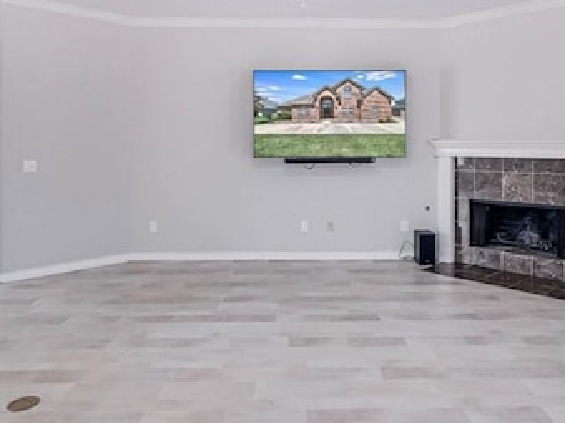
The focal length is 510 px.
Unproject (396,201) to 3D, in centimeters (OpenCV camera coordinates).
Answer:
(130, -12, 576)

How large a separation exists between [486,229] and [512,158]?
2.84 feet

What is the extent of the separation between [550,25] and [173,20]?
3.96m

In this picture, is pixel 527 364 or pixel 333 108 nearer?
pixel 527 364

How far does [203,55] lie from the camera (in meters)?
5.68

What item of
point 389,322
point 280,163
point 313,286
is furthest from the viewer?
point 280,163

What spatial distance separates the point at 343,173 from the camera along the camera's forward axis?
5.76 meters

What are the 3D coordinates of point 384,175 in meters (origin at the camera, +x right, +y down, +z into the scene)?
(1.17, -0.42, 5.74)

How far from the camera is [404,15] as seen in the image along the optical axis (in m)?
5.29

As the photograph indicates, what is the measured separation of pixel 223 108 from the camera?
5751mm

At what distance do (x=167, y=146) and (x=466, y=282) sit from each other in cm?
349

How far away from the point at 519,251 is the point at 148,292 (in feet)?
12.0

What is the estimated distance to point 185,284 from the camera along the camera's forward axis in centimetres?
507

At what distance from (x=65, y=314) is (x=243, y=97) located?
2.82 m

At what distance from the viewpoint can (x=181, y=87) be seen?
18.8 feet

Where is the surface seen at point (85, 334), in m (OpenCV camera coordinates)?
(-1.37, 0.85, 3.86)

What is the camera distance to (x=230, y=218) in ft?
19.4

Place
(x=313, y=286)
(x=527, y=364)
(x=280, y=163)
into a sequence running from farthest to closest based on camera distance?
(x=280, y=163)
(x=313, y=286)
(x=527, y=364)

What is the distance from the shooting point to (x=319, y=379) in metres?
3.05

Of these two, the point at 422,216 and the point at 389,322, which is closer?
the point at 389,322

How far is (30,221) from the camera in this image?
5314mm

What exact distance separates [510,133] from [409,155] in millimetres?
1104

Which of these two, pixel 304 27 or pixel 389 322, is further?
pixel 304 27
